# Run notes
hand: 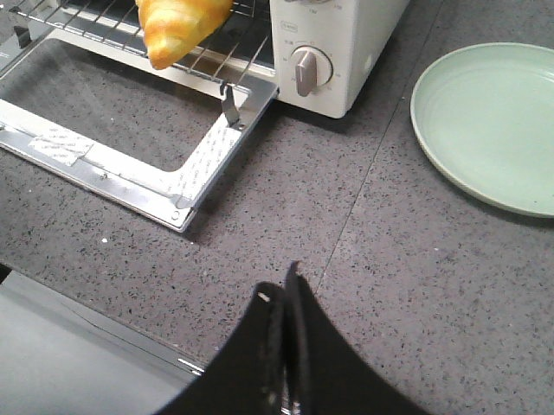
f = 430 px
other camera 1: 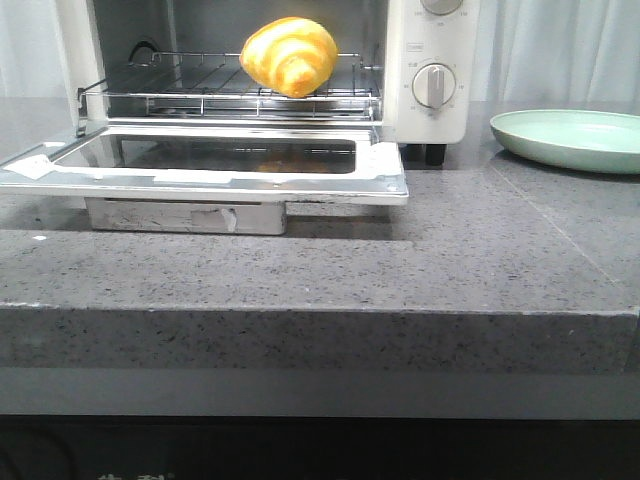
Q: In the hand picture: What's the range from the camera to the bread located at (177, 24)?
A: Close to 13.3 in.
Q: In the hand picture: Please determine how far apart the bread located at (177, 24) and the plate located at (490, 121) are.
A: roughly 11.5 in
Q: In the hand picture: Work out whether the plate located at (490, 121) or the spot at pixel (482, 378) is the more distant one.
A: I think the plate located at (490, 121).
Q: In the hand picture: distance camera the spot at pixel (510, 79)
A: 16.6 in.
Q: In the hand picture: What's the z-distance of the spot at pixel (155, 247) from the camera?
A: Looks like 13.8 in.
